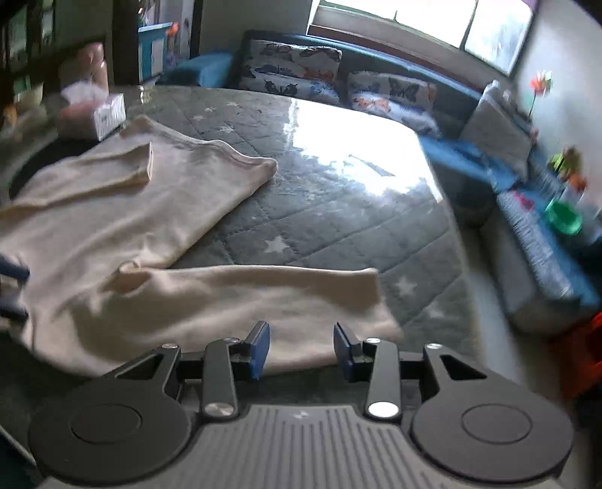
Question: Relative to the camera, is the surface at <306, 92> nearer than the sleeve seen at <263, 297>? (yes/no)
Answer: no

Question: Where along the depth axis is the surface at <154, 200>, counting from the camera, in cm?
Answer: From the viewpoint of this photo, the surface at <154, 200> is 26.7 cm away.

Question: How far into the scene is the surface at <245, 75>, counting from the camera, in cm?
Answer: The depth of the surface at <245, 75> is 138.5 cm.

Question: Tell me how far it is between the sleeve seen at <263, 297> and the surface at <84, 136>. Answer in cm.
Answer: The real-world distance between the sleeve seen at <263, 297> and the surface at <84, 136> is approximately 44.7 cm.

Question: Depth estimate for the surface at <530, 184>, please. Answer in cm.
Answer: The surface at <530, 184> lies at roughly 145.1 cm from the camera.

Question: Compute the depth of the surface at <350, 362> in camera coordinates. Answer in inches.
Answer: In this image, the depth of the surface at <350, 362> is roughly 3.6 in.

